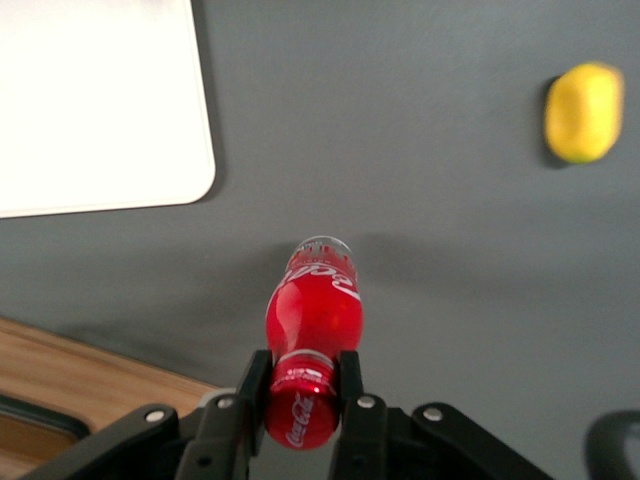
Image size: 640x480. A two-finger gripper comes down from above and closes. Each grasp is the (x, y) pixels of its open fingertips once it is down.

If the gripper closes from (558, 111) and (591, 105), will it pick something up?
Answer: No

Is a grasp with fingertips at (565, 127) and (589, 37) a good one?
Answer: No

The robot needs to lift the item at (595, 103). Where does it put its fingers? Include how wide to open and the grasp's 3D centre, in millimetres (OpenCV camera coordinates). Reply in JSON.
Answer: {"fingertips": [[576, 166], [590, 61]], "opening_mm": 90, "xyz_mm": [232, -112, 343]}

